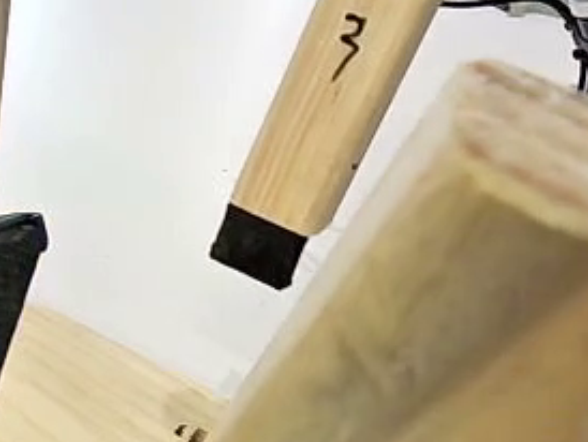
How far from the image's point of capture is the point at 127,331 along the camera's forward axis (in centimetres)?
32.0

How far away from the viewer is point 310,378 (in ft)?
0.18

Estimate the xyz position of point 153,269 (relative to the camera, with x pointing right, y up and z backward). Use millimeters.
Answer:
(-76, -26, -359)

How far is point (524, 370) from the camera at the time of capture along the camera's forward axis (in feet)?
0.15

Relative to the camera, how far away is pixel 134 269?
13.94 inches

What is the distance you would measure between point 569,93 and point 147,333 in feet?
0.96

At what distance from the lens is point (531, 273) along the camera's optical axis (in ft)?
0.14

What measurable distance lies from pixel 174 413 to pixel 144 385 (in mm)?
18

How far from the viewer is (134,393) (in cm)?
27.6

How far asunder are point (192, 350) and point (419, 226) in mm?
291

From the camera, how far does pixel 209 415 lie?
0.28m

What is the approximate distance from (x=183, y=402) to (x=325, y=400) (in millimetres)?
240

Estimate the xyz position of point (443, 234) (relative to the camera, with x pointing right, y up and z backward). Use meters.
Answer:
(0.010, -0.001, -0.045)

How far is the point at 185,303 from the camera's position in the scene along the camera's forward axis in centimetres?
34.6

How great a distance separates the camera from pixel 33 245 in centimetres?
9.4

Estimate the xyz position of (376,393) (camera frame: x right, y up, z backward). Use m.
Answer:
(0.007, -0.014, -0.052)

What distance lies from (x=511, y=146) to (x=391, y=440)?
25 millimetres
